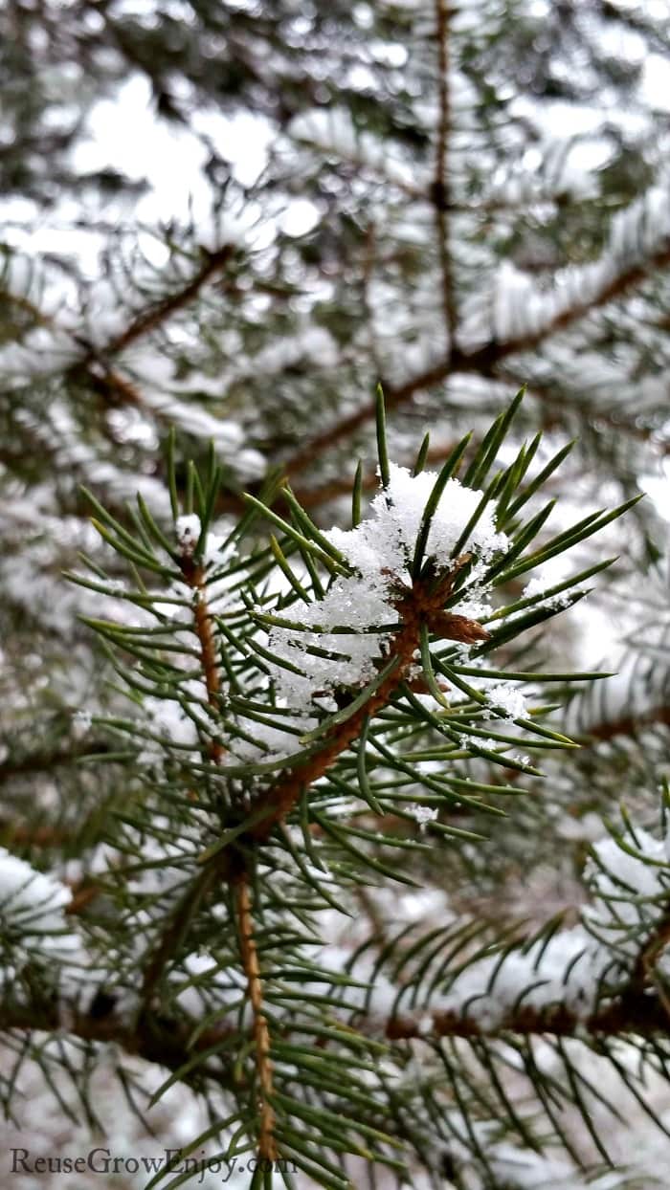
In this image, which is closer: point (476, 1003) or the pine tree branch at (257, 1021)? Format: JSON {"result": "pine tree branch at (257, 1021)"}
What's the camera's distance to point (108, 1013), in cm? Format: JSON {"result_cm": 23.4}
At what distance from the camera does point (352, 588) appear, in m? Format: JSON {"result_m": 0.144}
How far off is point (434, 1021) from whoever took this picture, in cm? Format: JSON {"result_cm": 22.7}
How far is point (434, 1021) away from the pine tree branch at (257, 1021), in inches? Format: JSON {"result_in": 2.2}
